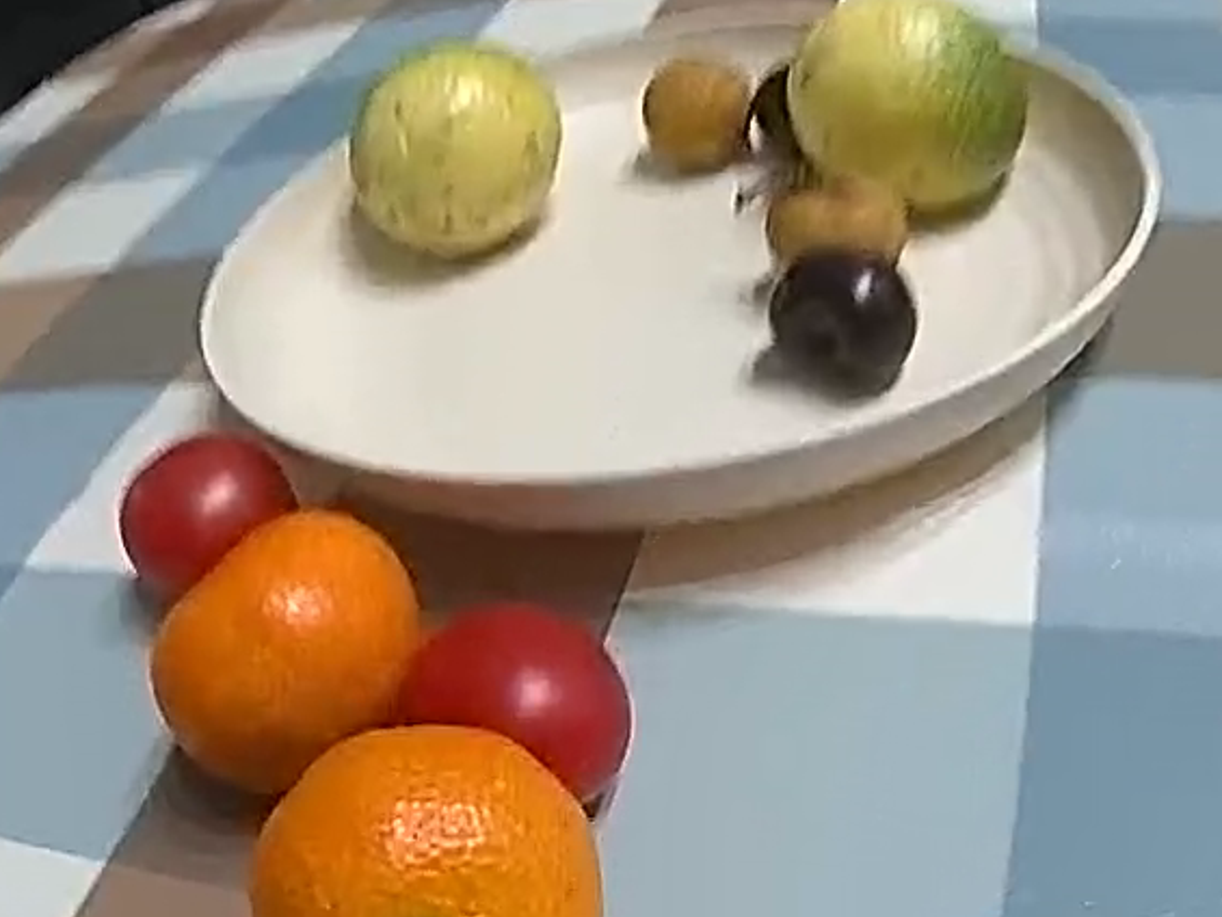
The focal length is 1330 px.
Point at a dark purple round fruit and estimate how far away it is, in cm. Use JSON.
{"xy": [835, 306], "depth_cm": 21.7}
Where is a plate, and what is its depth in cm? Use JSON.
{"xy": [595, 375], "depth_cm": 25.7}
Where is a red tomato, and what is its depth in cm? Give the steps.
Location: (535, 675)
Endpoints: (425, 644), (630, 733)
Apparent span = √((630 − 425)² + (733 − 644)²) = 223 px
Real span ≈ 2.9 cm
Depth = focal length × real span / apparent span = 1330 × 2.9 / 223 = 17.3 cm
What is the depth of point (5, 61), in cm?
227.9
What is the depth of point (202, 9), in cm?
60.4
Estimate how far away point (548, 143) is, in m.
0.287
